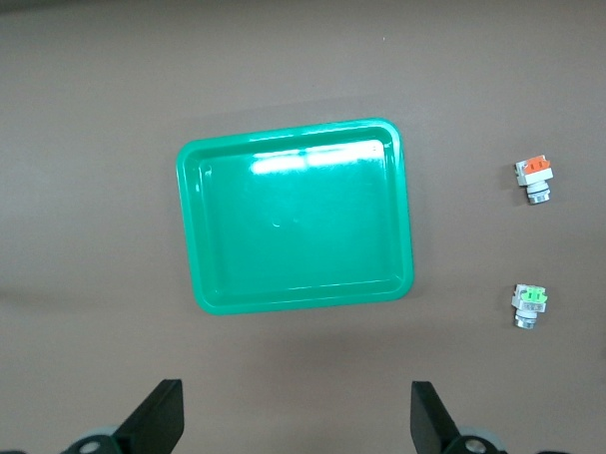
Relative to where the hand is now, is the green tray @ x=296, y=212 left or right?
Left.
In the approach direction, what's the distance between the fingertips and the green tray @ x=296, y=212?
Roughly 17.1 in.
